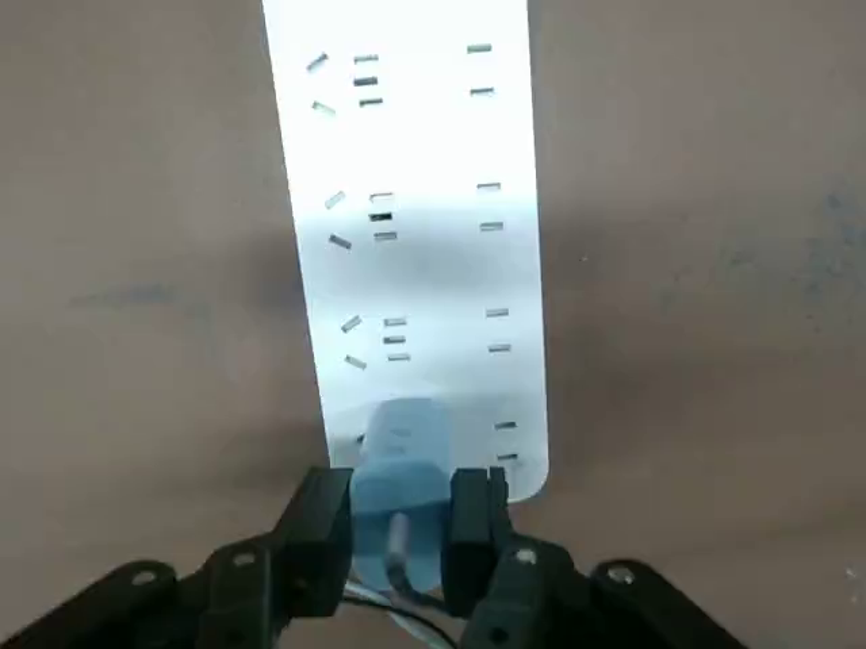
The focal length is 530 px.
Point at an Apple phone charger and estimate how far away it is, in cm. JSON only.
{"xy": [402, 477], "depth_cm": 13.3}
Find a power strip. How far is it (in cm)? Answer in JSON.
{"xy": [407, 204], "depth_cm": 17.1}
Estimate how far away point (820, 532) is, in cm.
22.9
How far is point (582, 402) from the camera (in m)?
0.212
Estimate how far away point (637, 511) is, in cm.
22.5
